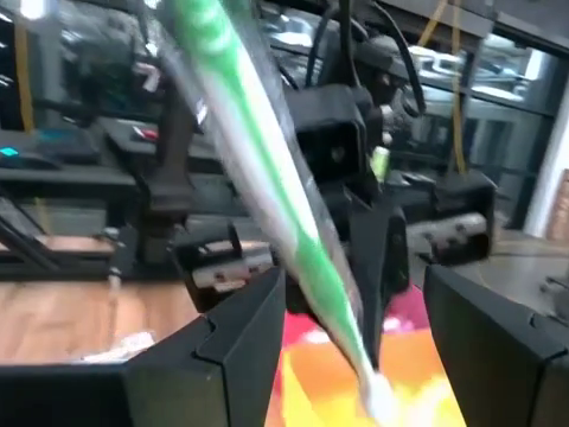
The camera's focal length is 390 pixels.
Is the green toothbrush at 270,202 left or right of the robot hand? Left.
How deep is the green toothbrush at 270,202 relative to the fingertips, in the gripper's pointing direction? 1.6 cm.
